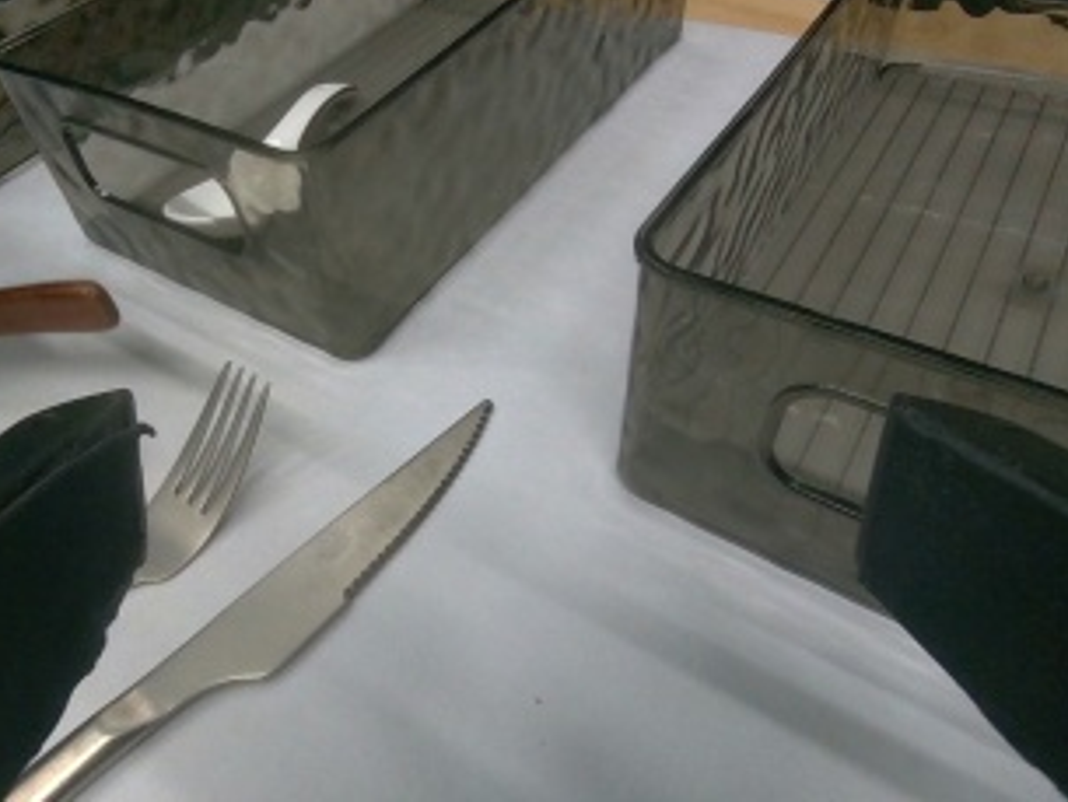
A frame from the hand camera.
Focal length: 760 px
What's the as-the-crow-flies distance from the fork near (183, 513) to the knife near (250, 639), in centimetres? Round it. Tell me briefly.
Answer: The fork near (183, 513) and the knife near (250, 639) sit about 4 cm from each other.
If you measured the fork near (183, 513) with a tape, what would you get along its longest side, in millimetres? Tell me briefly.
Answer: The longest visible dimension of the fork near (183, 513) is 61 mm.
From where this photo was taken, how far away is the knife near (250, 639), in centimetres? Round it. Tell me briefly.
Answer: The distance between the lens and the knife near (250, 639) is 18 cm.
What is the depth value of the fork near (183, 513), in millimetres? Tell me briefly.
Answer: Seen from the camera, the fork near (183, 513) lies at a depth of 209 mm.
